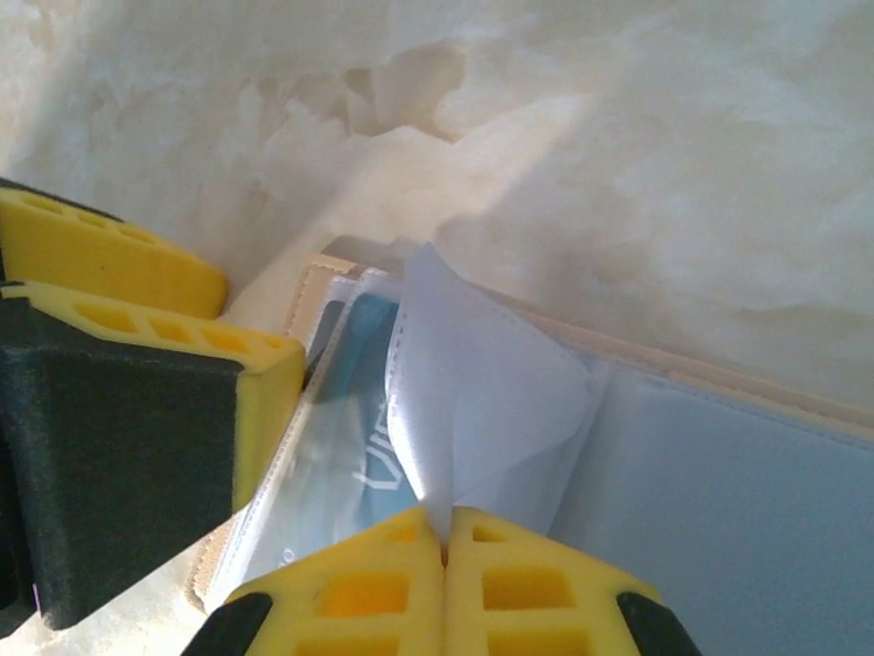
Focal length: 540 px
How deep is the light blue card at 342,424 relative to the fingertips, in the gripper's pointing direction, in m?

0.049 metres

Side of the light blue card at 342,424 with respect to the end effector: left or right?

left

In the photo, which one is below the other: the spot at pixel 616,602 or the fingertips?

the spot at pixel 616,602

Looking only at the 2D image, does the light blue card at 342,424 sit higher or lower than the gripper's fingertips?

higher

